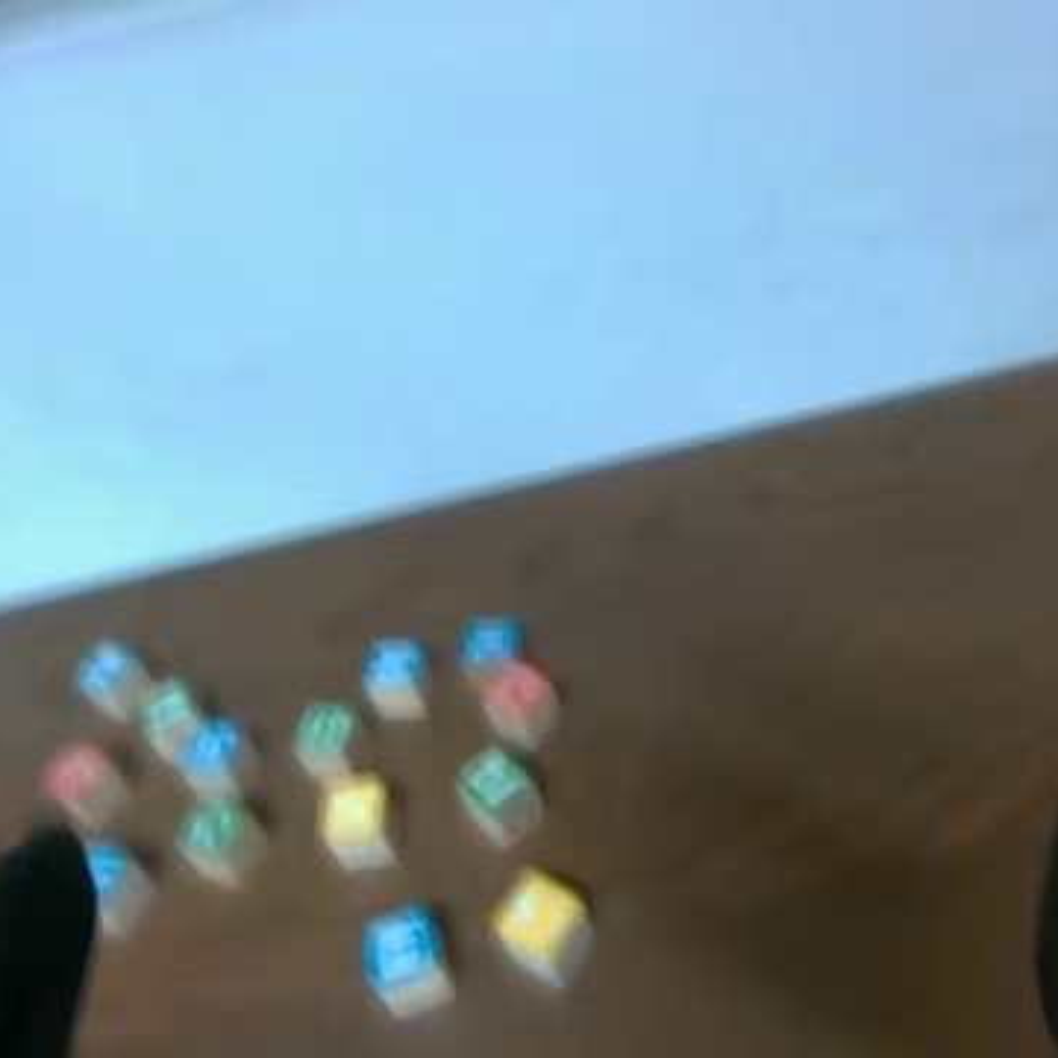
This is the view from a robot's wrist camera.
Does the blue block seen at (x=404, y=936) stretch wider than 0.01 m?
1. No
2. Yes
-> 2
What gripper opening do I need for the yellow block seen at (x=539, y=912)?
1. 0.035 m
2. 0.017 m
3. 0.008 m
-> 1
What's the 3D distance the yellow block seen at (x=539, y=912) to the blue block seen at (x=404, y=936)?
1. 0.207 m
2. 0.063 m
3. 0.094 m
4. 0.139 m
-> 2
